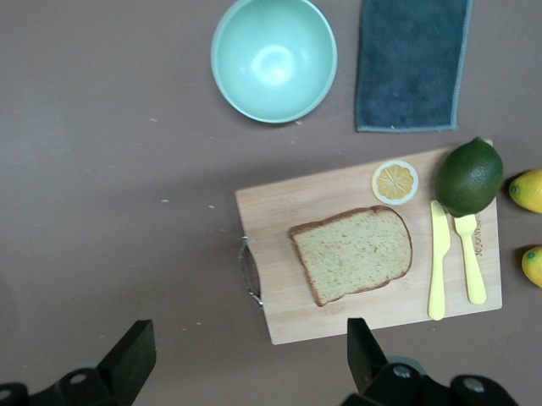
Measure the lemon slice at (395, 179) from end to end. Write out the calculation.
True size: about 5.7 cm
Opposite edges: (389, 204), (400, 160)
Size in pixels = sqrt((400 - 389)^2 + (204 - 160)^2) = 45 px
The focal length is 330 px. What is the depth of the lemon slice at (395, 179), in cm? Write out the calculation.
Distance = focal length * true size / size in pixels = 330 * 5.7 / 45 = 41.8 cm
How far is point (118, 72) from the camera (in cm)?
41.2
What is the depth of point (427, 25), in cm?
38.2
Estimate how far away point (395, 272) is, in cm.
43.2
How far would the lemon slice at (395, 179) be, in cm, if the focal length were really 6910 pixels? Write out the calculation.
Distance = focal length * true size / size in pixels = 6910 * 5.7 / 45 = 875.3 cm
